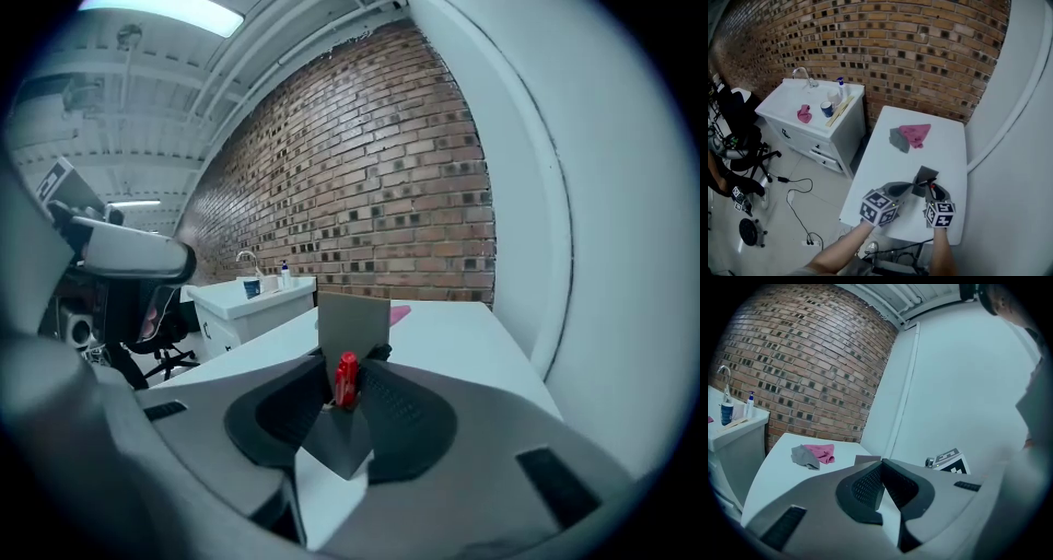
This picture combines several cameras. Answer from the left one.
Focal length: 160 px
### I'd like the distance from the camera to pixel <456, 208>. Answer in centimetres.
~53 cm

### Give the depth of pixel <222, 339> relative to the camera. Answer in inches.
~27 in

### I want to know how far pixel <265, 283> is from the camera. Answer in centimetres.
~78 cm

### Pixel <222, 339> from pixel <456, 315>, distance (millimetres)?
~1017 mm

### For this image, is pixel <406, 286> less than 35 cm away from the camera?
No

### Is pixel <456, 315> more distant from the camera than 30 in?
No

